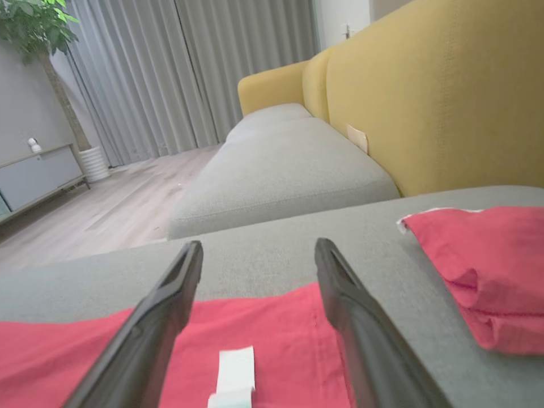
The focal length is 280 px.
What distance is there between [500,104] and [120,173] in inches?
145.46

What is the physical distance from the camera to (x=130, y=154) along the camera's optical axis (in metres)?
3.879

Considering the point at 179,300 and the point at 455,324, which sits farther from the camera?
the point at 455,324

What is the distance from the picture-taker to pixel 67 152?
8.714ft

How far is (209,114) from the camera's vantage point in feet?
12.137

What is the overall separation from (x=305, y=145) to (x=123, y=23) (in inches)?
141.89

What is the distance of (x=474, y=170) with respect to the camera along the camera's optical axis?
20.56 inches

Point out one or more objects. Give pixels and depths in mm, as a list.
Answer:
- garment [255, 317]: 220 mm
- red cloth [510, 261]: 201 mm

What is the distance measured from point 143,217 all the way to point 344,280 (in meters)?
1.827

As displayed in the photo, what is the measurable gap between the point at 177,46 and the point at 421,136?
3.633 meters

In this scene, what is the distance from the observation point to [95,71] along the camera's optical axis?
3483 millimetres

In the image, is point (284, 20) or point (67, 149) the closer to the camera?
point (67, 149)

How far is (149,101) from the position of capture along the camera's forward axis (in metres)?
3.623

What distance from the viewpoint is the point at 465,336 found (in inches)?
7.71

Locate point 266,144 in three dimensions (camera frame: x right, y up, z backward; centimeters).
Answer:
(-2.4, 21.6, -104.5)

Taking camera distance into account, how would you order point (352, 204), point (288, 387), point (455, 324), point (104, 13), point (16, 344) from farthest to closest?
point (104, 13)
point (352, 204)
point (16, 344)
point (455, 324)
point (288, 387)

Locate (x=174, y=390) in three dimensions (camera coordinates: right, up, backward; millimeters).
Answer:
(-67, -129, -178)

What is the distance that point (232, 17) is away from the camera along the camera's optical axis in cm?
331.2
